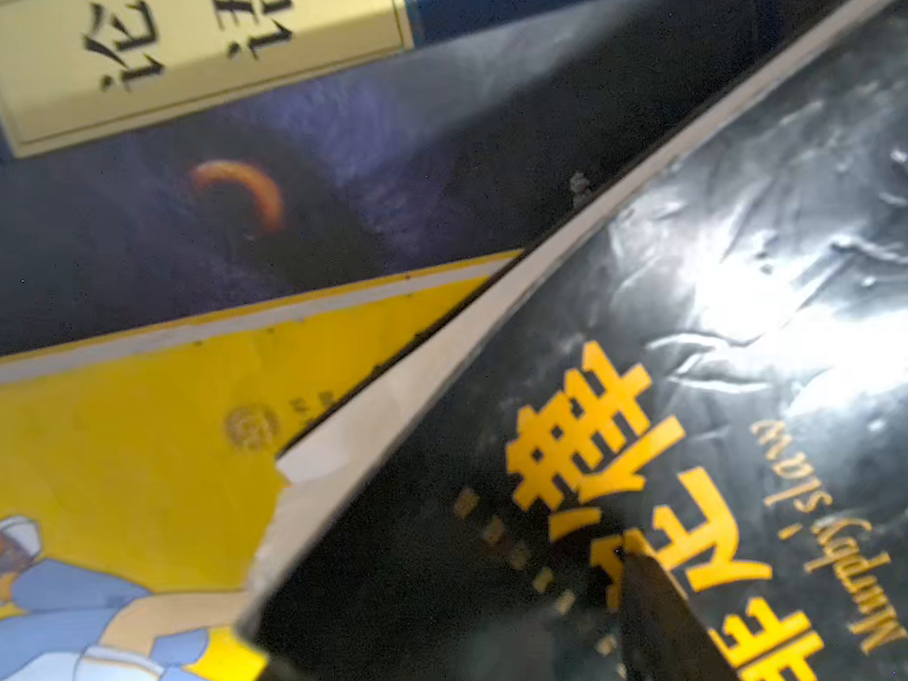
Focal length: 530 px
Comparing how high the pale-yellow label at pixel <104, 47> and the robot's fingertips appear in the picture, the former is higher.
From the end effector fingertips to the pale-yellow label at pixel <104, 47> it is 0.135 m.
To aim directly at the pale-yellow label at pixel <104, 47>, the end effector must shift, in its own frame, up.
